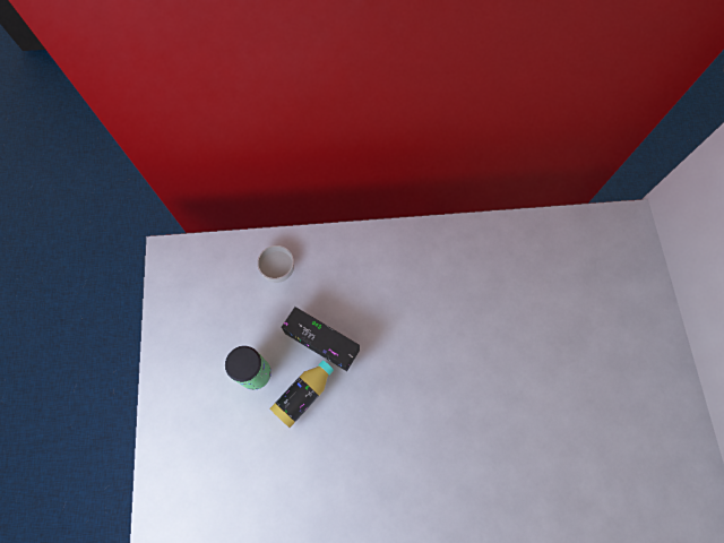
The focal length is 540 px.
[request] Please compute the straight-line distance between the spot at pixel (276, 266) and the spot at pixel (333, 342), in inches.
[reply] 8.9 in
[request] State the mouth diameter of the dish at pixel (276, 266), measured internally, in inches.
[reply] 2.8 in
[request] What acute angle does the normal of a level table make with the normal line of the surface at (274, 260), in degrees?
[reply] 0 degrees
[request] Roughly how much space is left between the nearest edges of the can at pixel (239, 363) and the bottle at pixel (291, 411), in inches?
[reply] 1.7 in
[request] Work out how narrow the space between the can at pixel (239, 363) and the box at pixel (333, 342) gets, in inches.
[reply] 2.6 in
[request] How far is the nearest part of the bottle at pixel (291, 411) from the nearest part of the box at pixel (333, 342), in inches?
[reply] 0.3 in
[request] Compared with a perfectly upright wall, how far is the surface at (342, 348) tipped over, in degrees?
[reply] 90 degrees
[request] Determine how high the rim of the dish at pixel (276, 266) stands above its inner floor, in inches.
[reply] 1.0 in
